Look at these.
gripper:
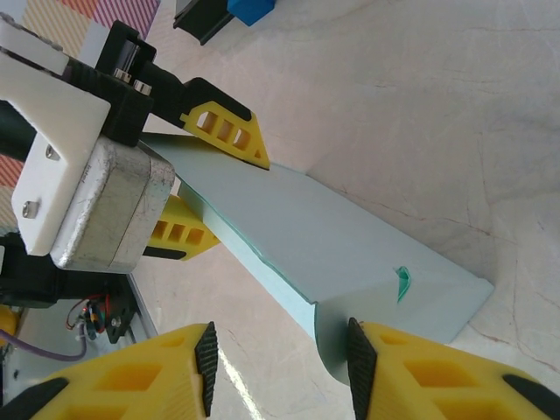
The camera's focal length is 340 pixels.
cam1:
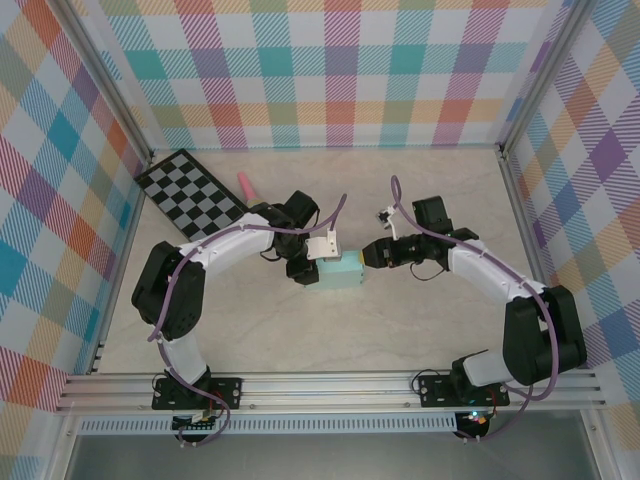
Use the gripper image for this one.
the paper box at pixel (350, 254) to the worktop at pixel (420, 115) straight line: 13.8 cm
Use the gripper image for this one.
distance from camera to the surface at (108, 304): 47.9 cm
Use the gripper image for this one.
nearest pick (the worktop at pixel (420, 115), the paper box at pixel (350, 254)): The paper box
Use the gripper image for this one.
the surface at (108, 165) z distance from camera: 9.6 cm
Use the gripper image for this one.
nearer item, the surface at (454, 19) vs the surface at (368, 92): The surface at (454, 19)
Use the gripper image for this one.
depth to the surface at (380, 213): 23.0 cm
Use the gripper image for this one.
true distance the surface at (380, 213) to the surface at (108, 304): 41.5 cm
